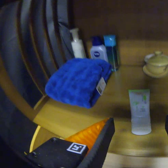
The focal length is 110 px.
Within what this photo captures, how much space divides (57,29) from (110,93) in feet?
1.061

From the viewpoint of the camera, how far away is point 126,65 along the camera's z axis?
1.339 ft

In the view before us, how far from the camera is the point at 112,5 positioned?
28.7cm

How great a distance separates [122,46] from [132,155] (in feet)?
1.282

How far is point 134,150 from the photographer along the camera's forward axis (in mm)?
161

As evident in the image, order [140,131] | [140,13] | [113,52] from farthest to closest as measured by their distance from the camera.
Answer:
[113,52]
[140,13]
[140,131]

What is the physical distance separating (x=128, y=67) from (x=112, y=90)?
145 millimetres

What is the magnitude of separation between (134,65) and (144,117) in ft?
0.853

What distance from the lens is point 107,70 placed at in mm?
356

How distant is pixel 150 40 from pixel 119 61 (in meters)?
0.158

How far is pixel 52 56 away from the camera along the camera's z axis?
0.380 metres

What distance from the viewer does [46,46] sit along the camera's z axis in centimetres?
36.3

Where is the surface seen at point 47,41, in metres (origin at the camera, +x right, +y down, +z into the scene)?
(-0.145, -0.156, 0.358)

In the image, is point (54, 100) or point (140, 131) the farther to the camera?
point (54, 100)

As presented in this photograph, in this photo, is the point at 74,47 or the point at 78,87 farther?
the point at 74,47

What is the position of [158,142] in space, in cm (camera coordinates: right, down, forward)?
(12.0, 13.2, 15.0)

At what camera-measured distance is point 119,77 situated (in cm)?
35.7

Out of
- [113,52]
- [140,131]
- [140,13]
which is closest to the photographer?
[140,131]

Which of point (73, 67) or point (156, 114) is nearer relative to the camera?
point (156, 114)

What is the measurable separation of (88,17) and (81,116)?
0.377 metres

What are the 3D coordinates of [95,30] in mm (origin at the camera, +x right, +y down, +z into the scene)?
(23, -228, 387)

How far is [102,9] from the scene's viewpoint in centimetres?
31.6

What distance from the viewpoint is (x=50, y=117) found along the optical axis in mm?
306
